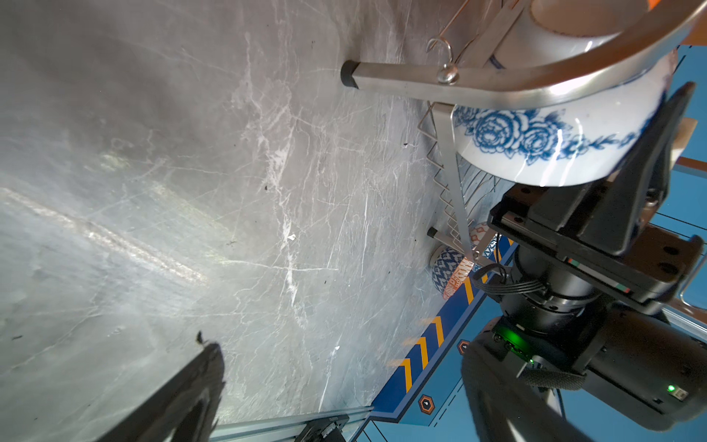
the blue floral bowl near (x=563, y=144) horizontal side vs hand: right
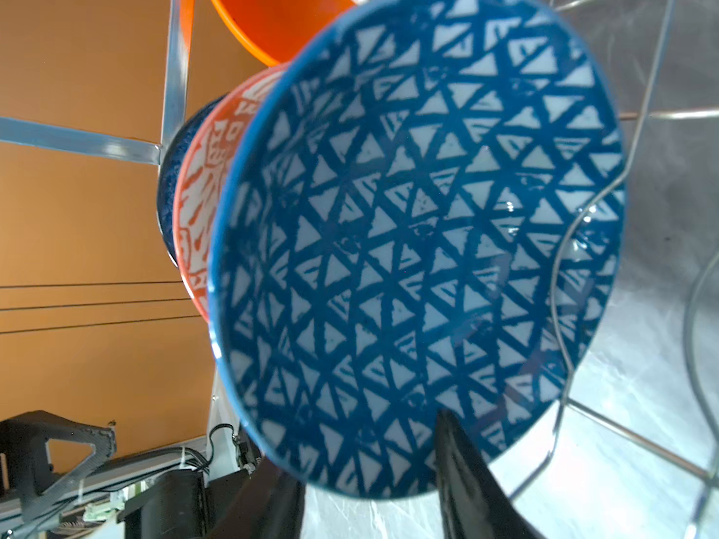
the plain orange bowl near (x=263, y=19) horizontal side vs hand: left
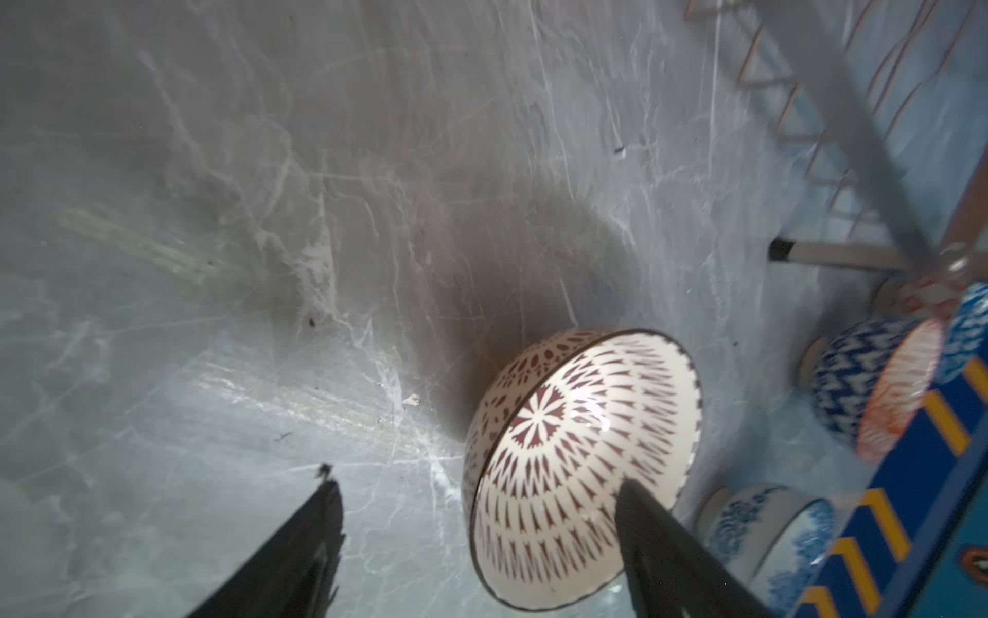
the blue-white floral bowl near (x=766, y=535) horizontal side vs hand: right
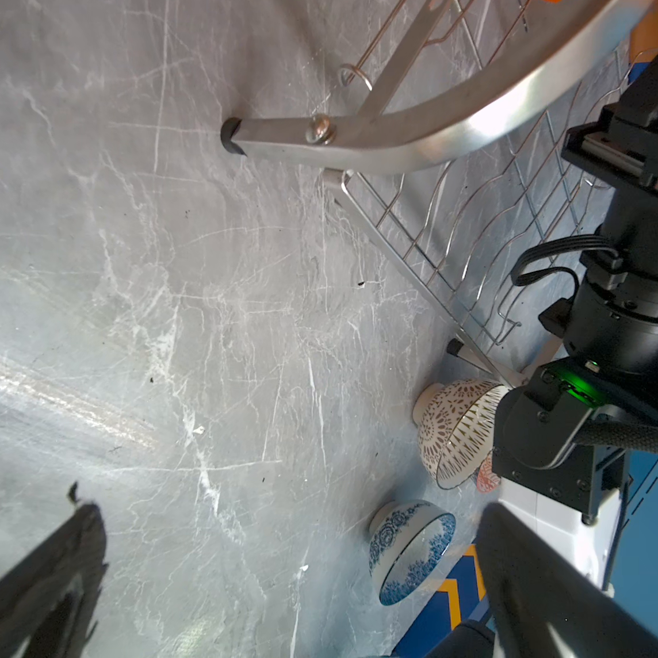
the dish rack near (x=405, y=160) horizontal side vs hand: right
